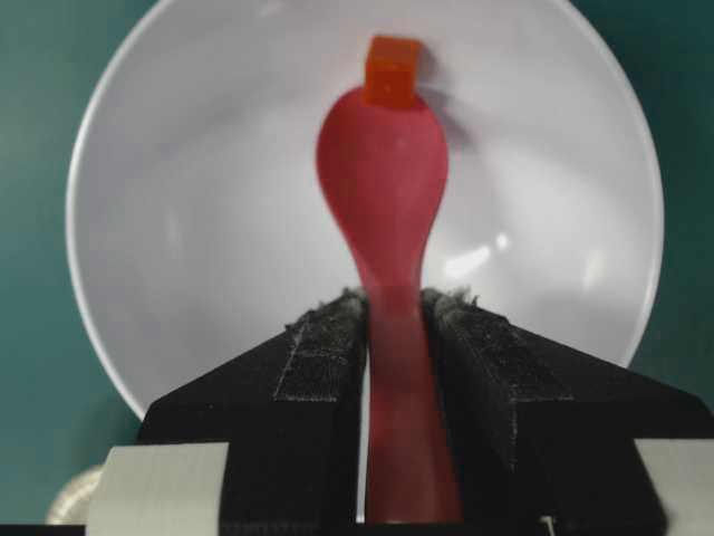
Determine whether the red block at [392, 70] is wider than 1 inch.
(A) Yes
(B) No
Answer:
B
